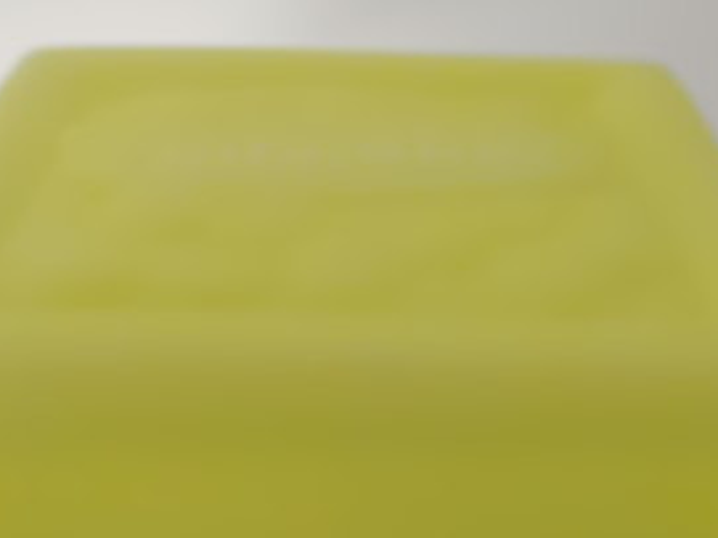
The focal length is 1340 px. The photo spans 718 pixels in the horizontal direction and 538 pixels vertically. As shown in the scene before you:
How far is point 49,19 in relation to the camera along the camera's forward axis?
214mm

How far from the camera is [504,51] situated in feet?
0.712

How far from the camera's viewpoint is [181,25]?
0.215 meters

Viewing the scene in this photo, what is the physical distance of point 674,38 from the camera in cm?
21.6

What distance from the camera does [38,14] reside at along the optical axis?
0.214 m
